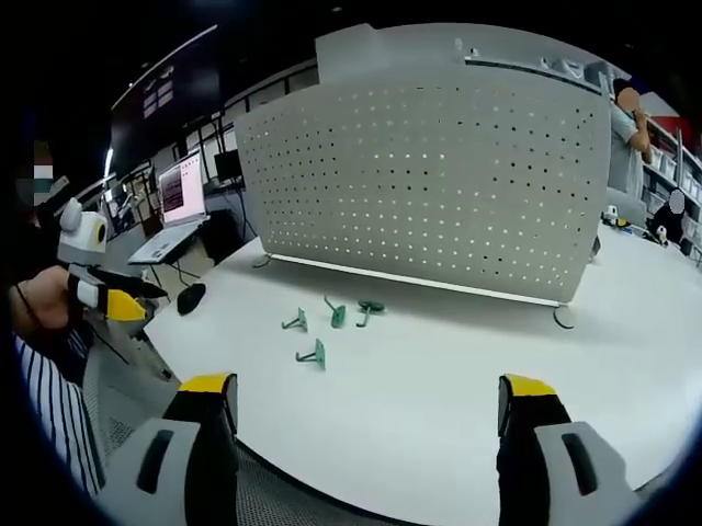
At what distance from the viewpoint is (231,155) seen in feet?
7.312

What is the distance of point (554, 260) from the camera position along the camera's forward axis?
28.7 centimetres

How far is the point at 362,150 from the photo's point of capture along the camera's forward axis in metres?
0.336

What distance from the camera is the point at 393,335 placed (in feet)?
1.092

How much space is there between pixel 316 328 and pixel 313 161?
0.292 metres

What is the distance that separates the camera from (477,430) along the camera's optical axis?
192 mm

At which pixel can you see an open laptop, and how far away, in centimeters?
[181, 193], 61.9 centimeters

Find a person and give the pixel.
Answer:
(627, 132)

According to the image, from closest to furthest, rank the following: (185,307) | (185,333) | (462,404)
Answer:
1. (462,404)
2. (185,333)
3. (185,307)

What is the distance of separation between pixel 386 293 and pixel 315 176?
25.2cm

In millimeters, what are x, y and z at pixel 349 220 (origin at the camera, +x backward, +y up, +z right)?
(-421, 90, -30)

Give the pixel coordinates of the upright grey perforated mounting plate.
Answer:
(440, 174)

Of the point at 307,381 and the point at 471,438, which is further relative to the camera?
the point at 307,381

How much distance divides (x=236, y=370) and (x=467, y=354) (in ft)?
1.118

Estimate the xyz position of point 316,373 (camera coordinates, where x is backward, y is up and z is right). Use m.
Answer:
(-0.288, -0.141, -0.067)

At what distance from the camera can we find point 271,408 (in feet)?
0.790

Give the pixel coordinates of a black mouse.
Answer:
[191, 298]

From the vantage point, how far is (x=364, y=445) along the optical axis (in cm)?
19.9

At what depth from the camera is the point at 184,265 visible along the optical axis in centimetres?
244.8

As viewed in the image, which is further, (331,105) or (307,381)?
(331,105)

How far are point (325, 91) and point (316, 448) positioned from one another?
503mm
